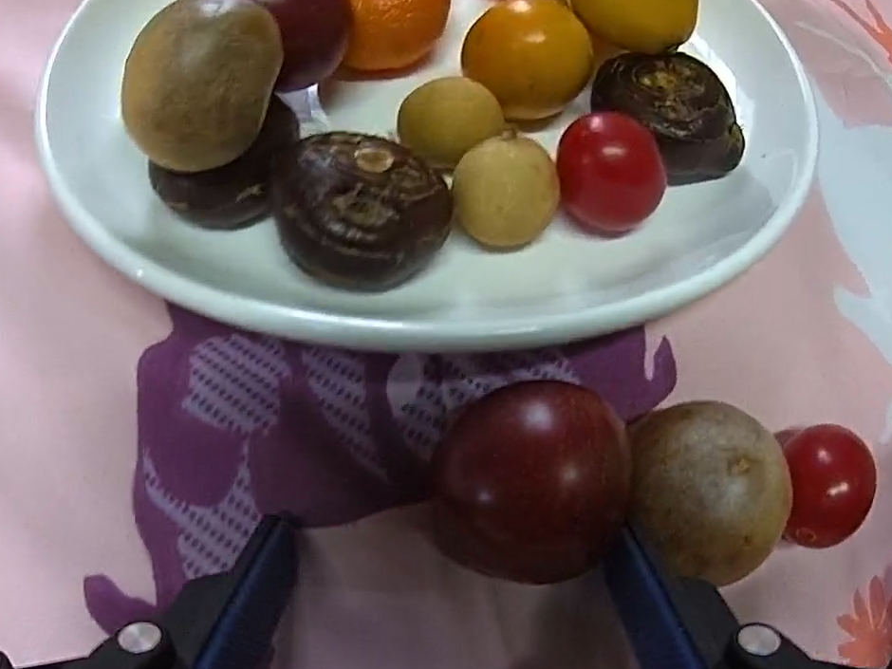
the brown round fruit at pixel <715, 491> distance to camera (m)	0.11
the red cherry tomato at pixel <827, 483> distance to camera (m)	0.11
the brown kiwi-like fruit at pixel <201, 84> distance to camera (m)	0.10
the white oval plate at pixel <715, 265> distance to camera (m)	0.12
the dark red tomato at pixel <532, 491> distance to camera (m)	0.10
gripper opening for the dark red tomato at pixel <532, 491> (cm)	4
